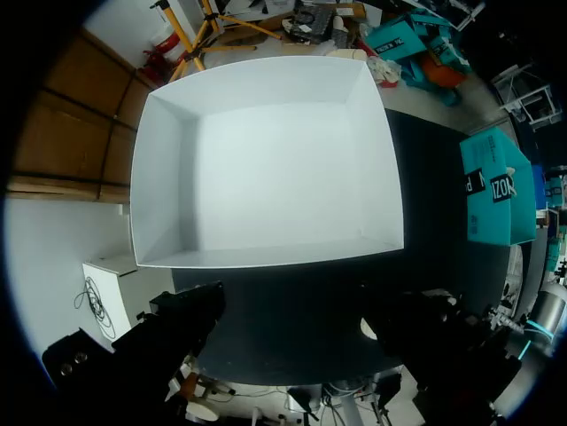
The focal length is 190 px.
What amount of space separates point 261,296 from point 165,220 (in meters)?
0.238

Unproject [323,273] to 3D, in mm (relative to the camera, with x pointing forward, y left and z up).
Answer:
(346, -58, -101)

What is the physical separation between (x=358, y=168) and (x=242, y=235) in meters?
0.254

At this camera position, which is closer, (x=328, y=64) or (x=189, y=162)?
(x=328, y=64)

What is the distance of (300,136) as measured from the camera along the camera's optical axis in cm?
34.0

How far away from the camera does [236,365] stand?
34.6cm

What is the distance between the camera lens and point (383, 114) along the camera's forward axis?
20.4 cm

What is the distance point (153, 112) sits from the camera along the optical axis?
0.223 m

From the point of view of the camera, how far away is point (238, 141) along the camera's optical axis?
33.7 centimetres

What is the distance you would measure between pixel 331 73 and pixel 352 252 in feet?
0.953

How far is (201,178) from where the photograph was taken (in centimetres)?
33.7

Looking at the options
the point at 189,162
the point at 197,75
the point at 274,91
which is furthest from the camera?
the point at 189,162

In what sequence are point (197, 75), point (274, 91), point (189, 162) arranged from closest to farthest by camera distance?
point (197, 75) → point (274, 91) → point (189, 162)

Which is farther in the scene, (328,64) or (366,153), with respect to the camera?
(366,153)

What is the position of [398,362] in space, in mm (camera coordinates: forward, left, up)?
(356, -298, -403)

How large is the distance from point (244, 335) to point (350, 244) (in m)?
0.294

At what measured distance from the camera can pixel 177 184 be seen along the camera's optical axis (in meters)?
0.332

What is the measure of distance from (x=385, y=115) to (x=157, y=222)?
39.8 cm

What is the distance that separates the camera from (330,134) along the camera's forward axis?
1.118 feet

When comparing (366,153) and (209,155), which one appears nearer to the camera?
(366,153)

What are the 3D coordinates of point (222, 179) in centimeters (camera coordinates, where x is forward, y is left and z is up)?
(33.8, 13.7, 8.0)

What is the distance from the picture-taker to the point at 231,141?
33.7 centimetres

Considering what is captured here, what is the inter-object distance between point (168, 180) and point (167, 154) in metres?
0.052
